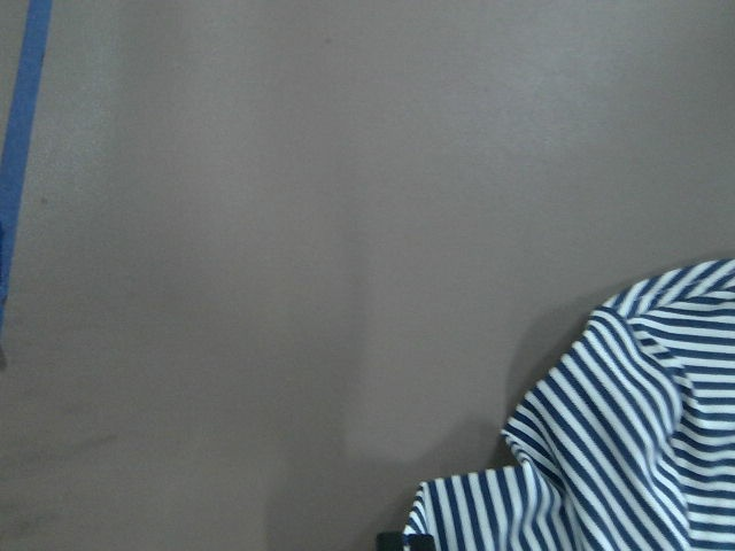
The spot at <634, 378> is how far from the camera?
~19.8 centimeters.
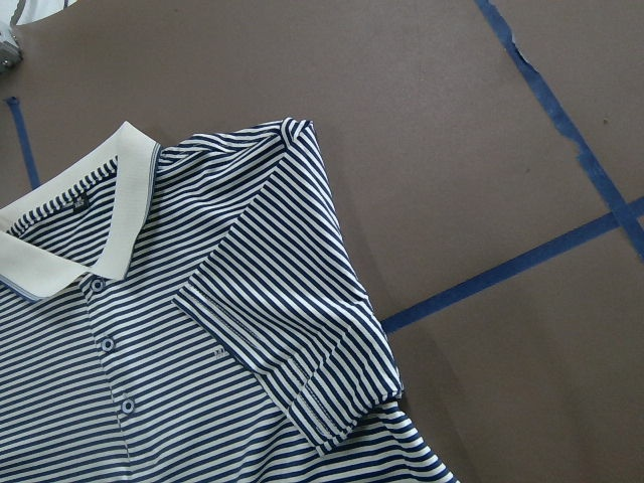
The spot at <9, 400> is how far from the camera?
~38.5 centimeters.
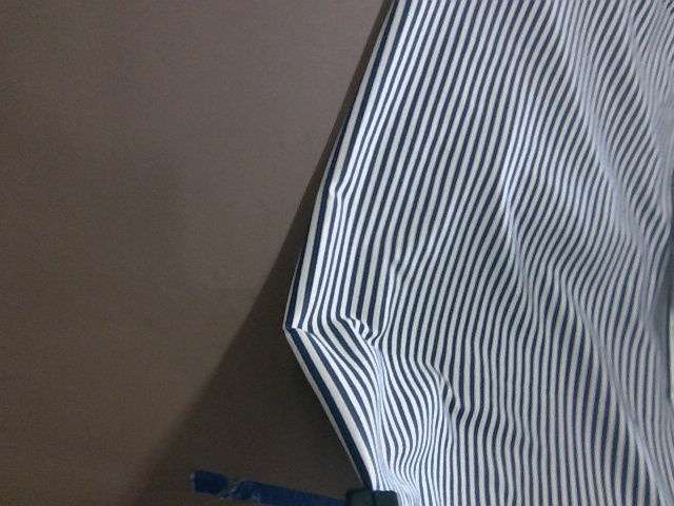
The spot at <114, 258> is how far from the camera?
~21.6 centimeters.
